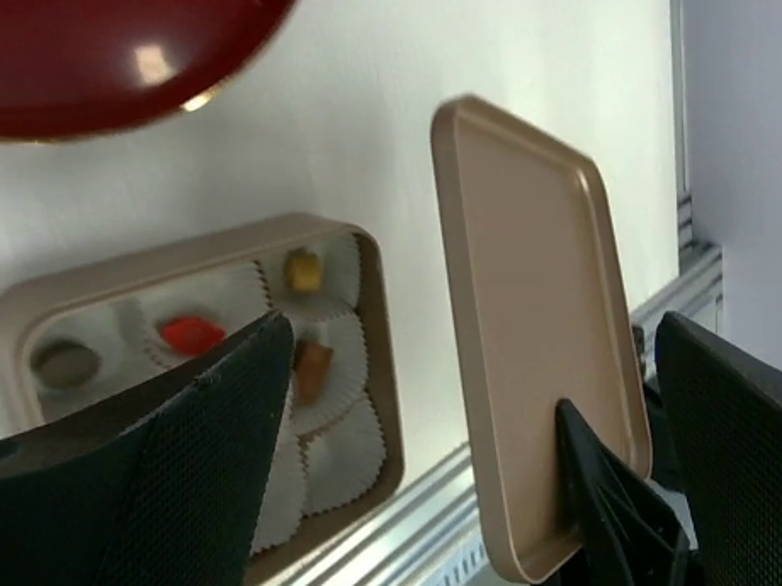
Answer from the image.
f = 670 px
Question: Pushing it away from the image centre, which direction does the lid at [541, 316] go: left or right?
Answer: right

Question: If you removed whichever of the small brown chocolate at [65, 364] or the lid at [541, 316] is further right in the image, which would remain?
Answer: the small brown chocolate

